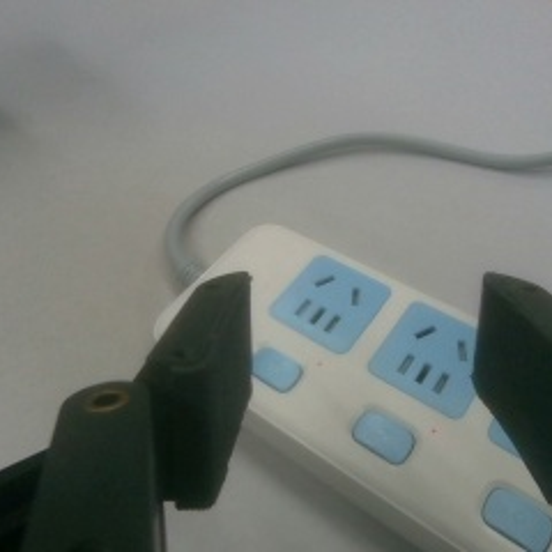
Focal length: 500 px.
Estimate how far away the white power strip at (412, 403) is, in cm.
16.4
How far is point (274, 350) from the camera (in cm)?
16.7
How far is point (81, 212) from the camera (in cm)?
25.9
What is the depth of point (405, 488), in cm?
13.9
